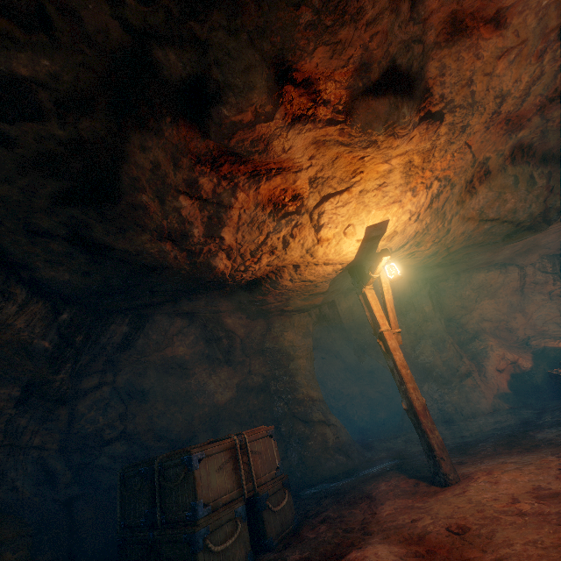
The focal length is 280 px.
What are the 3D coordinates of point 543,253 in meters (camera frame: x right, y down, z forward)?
(10.86, -1.11, 11.60)

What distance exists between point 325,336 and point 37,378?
11432 mm

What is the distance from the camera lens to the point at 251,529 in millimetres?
4656

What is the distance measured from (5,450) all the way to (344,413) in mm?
16042

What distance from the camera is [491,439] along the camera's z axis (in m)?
6.95

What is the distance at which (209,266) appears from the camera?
509 cm

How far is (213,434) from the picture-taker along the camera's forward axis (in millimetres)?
8867

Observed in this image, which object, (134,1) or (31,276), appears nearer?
(134,1)

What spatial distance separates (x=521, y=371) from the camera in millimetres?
11336

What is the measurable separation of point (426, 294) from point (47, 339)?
11.9 meters

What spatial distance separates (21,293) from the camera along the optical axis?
16.5 feet

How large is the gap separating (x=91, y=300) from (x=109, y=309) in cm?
60

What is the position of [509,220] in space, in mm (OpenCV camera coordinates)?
(5803, -1520, 7102)

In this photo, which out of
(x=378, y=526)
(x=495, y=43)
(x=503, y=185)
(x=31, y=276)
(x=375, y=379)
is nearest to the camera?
(x=495, y=43)

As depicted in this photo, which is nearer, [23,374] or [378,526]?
[378,526]

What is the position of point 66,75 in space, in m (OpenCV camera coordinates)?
(-2.10, -2.00, 2.74)

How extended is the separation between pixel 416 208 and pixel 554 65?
2.75 metres

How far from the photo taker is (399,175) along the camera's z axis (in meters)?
5.04

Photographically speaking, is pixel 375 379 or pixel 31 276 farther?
pixel 375 379

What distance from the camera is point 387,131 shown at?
141 inches

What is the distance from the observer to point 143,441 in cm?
723

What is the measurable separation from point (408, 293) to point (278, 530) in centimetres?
900

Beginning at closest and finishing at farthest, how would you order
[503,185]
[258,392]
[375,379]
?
[503,185], [258,392], [375,379]
